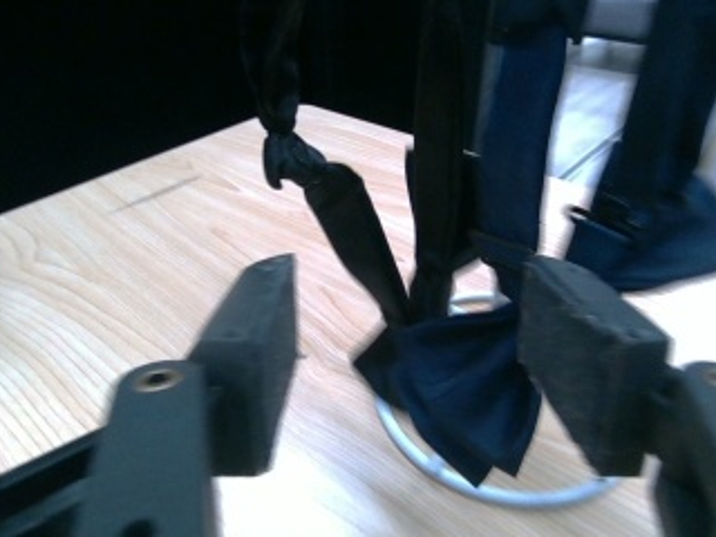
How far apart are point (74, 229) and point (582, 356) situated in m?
0.412

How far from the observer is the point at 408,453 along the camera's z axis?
0.223 metres

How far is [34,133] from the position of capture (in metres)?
0.947

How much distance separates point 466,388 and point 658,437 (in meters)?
0.077

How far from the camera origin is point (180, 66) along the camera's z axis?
3.704 ft

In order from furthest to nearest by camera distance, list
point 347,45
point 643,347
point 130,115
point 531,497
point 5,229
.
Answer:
point 347,45 → point 130,115 → point 5,229 → point 531,497 → point 643,347

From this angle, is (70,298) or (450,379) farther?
(70,298)

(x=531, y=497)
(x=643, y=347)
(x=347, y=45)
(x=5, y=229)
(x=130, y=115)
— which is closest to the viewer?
(x=643, y=347)

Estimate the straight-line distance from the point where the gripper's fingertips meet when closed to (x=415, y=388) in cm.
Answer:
5.3

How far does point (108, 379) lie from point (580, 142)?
2.218 m

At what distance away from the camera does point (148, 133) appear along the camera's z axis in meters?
1.131

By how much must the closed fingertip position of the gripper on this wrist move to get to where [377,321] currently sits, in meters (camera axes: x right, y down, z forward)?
(0.000, 0.026, 0.184)

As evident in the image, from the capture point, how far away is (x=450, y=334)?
0.145m

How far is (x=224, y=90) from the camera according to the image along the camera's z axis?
1249 mm

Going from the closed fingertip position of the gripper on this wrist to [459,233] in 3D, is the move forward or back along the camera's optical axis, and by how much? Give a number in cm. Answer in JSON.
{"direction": "forward", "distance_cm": 3.9}

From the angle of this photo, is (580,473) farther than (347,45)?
No

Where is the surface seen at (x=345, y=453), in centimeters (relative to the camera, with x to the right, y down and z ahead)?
(-0.6, 8.6, 22.8)

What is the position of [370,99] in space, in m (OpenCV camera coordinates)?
(0.038, -0.504, 1.450)

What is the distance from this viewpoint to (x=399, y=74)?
1.362m

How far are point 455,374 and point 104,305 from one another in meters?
0.258

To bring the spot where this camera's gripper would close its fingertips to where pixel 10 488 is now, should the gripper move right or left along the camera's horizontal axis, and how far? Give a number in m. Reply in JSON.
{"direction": "left", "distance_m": 0.054}

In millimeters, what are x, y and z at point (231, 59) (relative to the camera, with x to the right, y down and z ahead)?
(-316, -526, 1227)

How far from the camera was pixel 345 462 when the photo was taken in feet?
0.735

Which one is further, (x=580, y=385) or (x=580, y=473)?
(x=580, y=473)

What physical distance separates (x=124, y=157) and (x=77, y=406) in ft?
3.222

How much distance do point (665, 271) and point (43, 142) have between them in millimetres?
1113

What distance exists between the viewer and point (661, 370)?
0.069m
